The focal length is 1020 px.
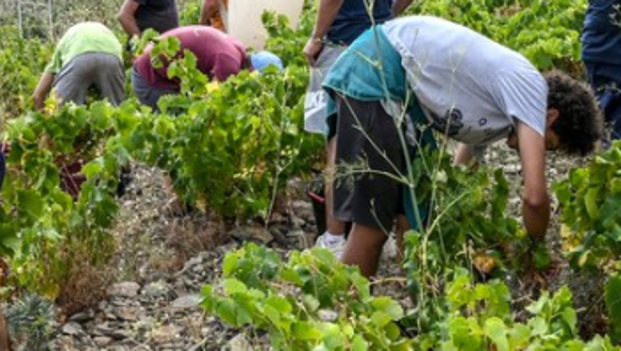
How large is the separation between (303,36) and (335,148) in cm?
302

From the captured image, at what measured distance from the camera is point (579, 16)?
290 inches

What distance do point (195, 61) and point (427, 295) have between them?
242cm

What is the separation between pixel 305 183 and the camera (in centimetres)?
560

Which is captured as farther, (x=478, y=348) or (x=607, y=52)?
(x=607, y=52)

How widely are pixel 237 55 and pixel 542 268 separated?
2.68m

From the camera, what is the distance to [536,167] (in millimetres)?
3165

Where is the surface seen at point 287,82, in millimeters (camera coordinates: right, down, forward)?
(-120, -482, 5298)

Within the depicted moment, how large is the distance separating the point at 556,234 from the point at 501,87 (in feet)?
4.39

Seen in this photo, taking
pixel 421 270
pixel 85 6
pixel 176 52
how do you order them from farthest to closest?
pixel 85 6 > pixel 176 52 > pixel 421 270

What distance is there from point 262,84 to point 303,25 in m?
2.40

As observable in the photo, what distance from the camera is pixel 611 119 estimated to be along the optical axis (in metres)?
4.69

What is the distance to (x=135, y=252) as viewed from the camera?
4.89 meters

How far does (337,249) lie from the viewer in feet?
13.3

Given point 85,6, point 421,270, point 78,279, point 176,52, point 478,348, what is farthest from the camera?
point 85,6

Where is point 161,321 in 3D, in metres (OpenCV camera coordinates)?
(-0.62, 0.61, 4.28)

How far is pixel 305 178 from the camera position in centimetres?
535

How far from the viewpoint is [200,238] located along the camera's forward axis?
4956 millimetres

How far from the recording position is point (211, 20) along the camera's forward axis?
7331 mm

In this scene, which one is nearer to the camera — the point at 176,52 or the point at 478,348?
the point at 478,348

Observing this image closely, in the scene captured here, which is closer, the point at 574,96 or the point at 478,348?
the point at 478,348

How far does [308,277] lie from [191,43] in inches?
129

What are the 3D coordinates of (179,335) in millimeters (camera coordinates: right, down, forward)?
(-531, 650, 4130)
